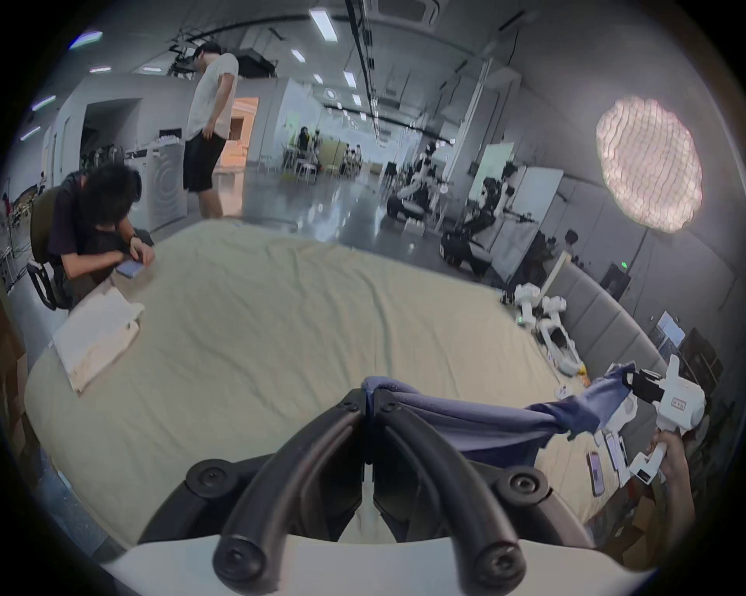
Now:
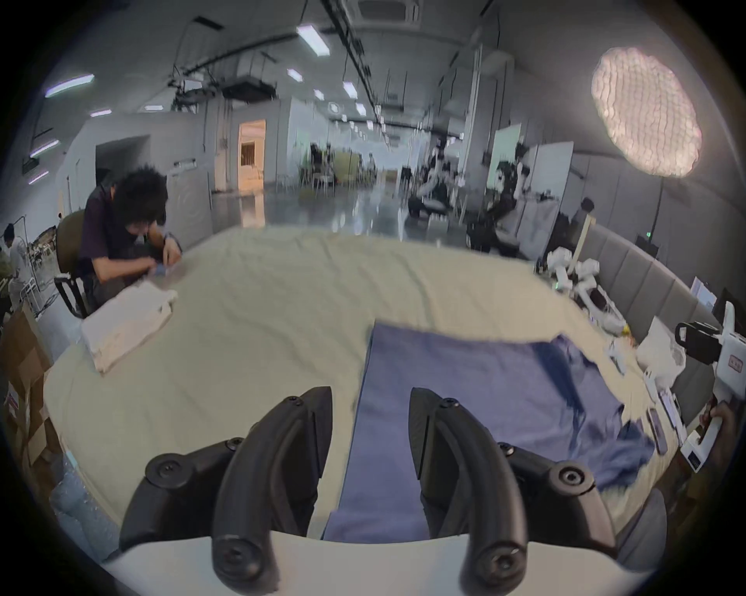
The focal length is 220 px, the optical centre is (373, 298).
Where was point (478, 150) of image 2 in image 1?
[467, 159]
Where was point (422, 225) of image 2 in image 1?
[398, 226]
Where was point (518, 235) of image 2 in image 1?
[491, 251]
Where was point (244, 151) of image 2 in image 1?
[232, 125]
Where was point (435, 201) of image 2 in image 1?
[414, 205]
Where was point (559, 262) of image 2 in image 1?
[526, 298]
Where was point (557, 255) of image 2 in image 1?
[526, 290]
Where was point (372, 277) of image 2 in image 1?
[336, 303]
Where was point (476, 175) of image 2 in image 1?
[460, 183]
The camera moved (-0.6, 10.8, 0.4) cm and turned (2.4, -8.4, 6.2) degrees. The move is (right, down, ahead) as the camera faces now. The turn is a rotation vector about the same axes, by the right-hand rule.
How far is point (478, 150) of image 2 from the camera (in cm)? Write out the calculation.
Same point in image 1: (467, 159)
Lens distortion: too large to triangulate
Depth ≈ 432.0 cm
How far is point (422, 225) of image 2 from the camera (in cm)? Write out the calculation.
Same point in image 1: (398, 226)
Lens distortion: small
Without the rotation = (398, 226) rotated by (-2.4, 8.4, -6.2) degrees = (423, 230)
Disparity in y = 230 − 225 = 5 px, too small to triangulate
Depth ≈ 345.7 cm
